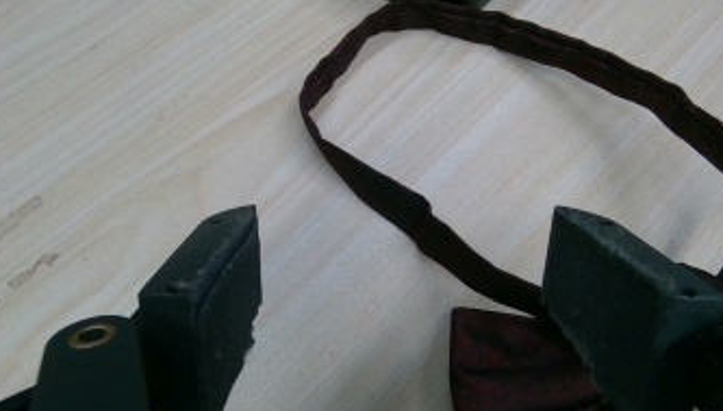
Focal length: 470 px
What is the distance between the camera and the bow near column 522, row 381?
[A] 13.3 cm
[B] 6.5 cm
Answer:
A
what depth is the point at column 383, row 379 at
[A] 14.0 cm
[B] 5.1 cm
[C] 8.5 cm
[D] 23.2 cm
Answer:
A
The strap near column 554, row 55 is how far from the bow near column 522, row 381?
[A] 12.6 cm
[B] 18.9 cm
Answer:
A
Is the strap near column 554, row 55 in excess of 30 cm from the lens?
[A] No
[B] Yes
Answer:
A
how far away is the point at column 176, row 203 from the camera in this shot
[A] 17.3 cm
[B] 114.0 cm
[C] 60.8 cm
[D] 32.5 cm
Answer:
A
